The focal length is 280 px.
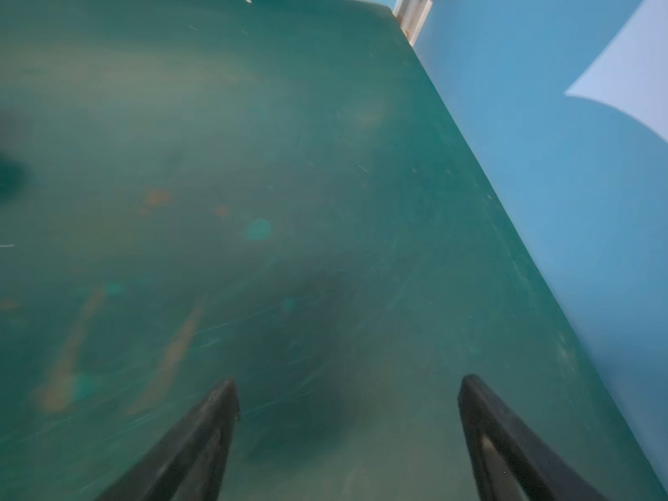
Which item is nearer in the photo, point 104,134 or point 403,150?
point 104,134

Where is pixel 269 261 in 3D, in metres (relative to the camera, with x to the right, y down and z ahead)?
(-0.043, 0.006, 0.191)

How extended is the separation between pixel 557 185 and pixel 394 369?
0.23 metres

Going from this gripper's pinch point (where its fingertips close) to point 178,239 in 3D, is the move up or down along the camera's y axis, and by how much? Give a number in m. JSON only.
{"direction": "up", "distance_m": 0.051}

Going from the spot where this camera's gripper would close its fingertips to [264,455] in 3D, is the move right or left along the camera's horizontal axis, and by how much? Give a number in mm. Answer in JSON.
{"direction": "left", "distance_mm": 37}

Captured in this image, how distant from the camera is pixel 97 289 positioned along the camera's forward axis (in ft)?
0.53

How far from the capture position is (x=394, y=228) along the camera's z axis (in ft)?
0.75

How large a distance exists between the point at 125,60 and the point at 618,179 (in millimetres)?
421

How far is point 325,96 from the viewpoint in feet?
0.89

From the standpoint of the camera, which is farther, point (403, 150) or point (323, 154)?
point (403, 150)

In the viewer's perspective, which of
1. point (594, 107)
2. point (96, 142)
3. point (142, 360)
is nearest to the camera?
point (142, 360)

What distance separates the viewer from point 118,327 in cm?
15.7

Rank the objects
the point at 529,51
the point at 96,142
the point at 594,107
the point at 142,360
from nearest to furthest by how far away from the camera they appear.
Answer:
the point at 142,360
the point at 96,142
the point at 594,107
the point at 529,51

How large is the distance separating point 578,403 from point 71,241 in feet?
1.14

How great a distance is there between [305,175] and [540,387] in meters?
0.23

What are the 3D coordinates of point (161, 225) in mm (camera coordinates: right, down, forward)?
(-110, -16, 183)

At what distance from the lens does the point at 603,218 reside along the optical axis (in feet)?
0.76

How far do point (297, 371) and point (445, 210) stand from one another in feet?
0.58

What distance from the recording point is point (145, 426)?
0.14 metres

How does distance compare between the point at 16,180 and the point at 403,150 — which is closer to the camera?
the point at 16,180

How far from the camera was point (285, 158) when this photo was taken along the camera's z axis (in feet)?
0.75

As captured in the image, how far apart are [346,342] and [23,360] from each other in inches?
6.30

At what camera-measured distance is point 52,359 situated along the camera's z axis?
14.6cm

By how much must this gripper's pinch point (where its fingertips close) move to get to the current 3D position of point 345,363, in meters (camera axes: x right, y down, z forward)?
(0.005, 0.021, 0.080)

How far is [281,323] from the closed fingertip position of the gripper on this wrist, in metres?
0.09

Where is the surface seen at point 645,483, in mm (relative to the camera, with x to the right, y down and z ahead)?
(212, 148, 195)

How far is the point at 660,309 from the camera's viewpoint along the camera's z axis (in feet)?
0.69
